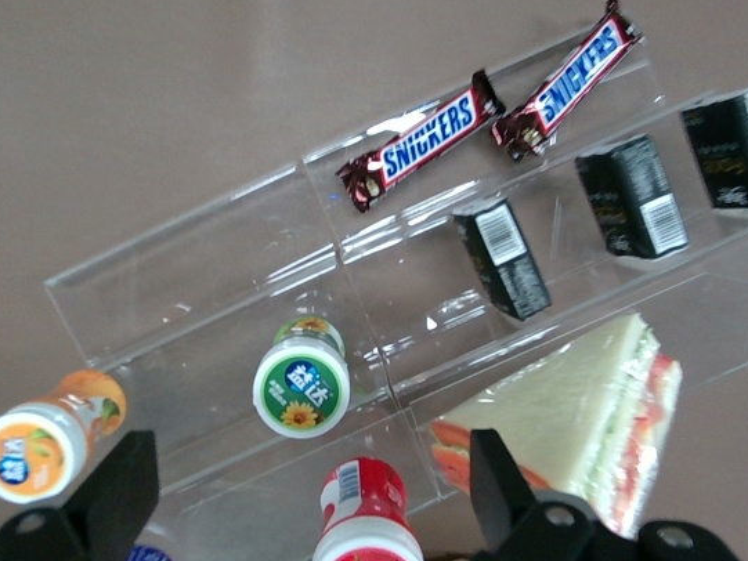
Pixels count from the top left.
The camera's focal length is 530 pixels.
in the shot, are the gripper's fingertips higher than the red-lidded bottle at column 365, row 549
Yes.
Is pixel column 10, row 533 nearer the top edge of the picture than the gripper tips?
No.
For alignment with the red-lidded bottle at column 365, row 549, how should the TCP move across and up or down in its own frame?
1.6 cm to the right; 9.8 cm down.
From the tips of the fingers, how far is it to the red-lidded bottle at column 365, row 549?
About 12.9 cm.
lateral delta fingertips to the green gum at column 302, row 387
1.9 cm to the left.
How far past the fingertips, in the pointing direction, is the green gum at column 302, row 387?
About 14.4 cm.
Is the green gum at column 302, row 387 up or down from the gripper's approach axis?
Down.
